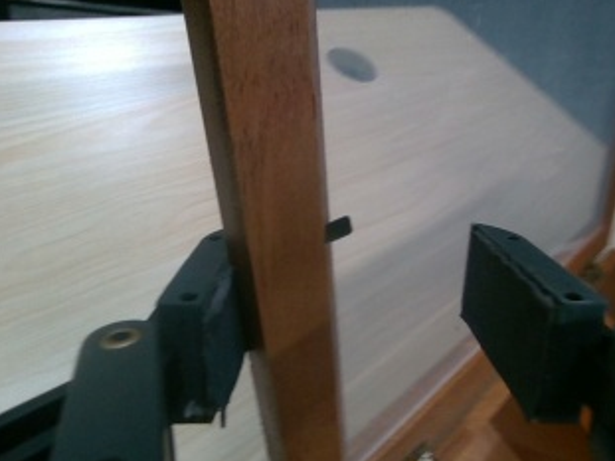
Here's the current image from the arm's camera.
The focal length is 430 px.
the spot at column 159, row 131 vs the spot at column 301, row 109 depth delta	19.4cm
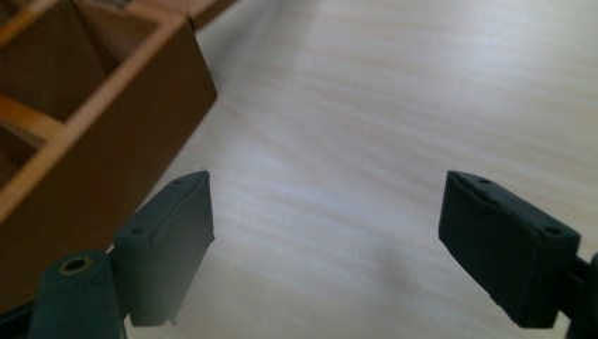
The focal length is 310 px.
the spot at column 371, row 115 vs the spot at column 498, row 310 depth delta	4.5cm
